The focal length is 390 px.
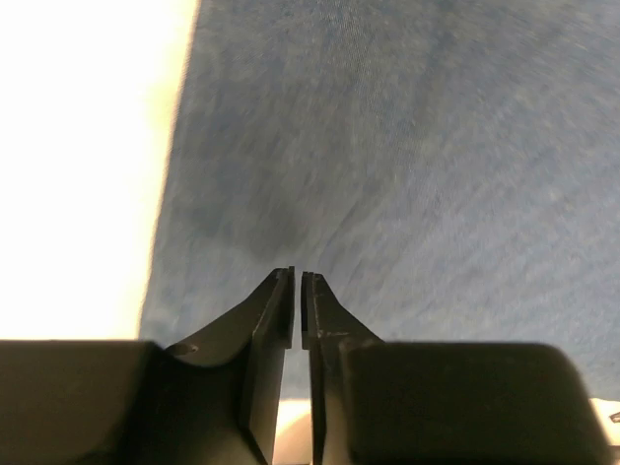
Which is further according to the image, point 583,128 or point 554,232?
point 554,232

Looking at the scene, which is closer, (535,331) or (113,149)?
(113,149)

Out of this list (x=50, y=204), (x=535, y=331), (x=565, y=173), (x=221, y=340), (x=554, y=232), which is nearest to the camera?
(x=221, y=340)

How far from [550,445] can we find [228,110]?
11.4 cm

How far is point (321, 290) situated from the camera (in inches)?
4.71

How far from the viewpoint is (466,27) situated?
0.367 feet

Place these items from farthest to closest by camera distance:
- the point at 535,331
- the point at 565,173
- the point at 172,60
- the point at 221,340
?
the point at 535,331 → the point at 565,173 → the point at 172,60 → the point at 221,340

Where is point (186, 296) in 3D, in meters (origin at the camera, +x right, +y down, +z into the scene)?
(-0.056, 0.029, 0.175)

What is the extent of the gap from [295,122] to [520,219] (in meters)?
0.12

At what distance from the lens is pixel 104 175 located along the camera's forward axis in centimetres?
12.7

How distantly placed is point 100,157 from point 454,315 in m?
0.19

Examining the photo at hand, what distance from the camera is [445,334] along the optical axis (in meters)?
0.23

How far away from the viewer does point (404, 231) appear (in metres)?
0.17

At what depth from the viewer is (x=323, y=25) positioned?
106 millimetres

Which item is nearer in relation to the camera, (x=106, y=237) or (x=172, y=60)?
(x=172, y=60)

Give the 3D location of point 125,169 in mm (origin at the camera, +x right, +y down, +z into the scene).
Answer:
(-60, -20, 126)

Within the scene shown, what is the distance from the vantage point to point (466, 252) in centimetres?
18.4

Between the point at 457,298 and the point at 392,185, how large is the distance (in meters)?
0.09

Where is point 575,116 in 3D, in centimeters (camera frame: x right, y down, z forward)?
(9.6, -4.2, 13.9)

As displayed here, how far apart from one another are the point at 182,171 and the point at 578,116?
0.468ft

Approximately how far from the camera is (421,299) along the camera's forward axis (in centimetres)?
20.5

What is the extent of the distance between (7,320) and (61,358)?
0.573 feet

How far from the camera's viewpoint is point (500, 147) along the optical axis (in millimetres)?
144
